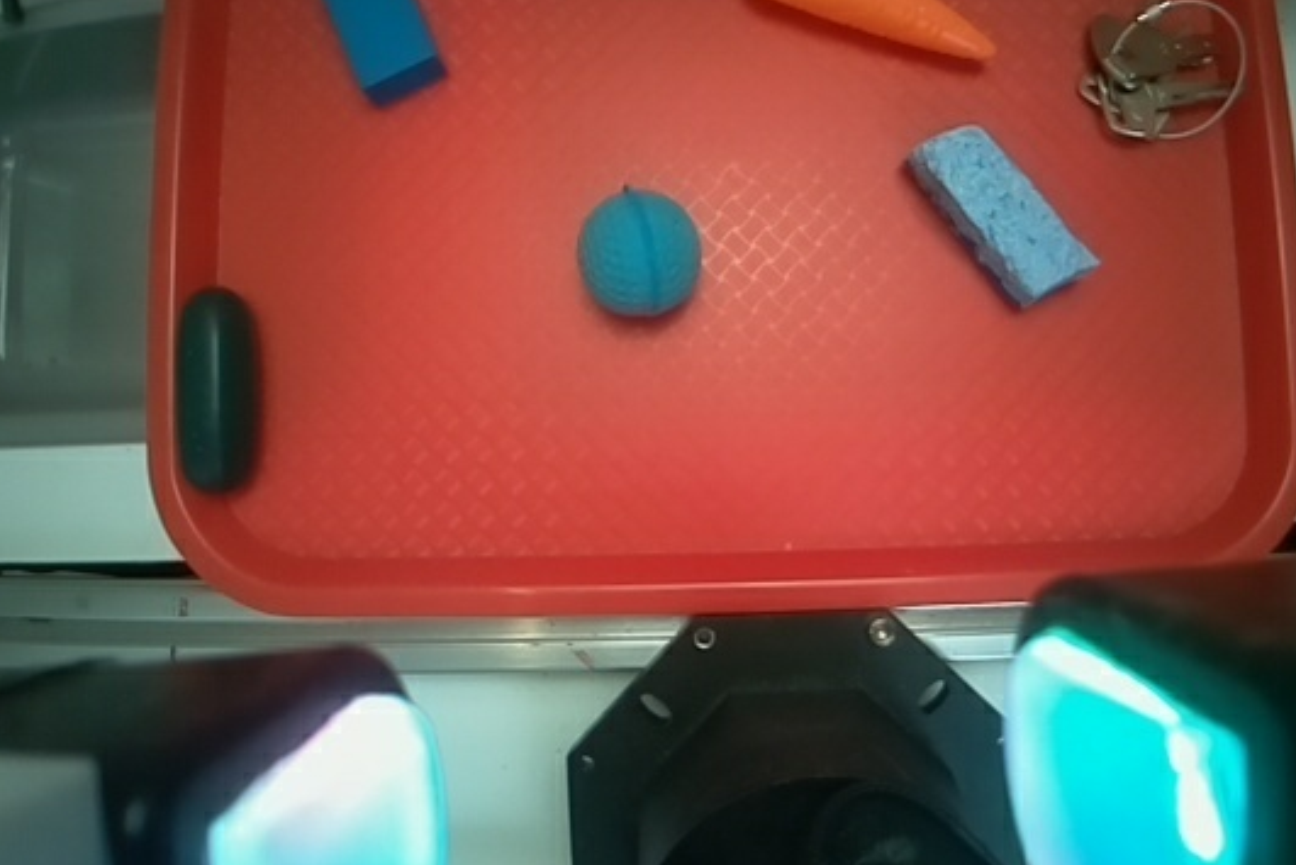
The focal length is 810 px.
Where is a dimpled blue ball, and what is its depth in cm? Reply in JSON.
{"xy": [639, 252], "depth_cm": 25.3}
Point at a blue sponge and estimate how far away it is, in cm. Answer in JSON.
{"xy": [1004, 215], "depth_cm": 26.8}
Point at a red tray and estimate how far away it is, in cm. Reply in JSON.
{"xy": [722, 478], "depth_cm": 28.1}
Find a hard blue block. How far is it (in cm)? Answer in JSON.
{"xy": [378, 13], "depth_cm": 27.4}
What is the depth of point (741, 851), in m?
0.193
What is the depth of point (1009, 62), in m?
0.291
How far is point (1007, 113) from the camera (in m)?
0.290
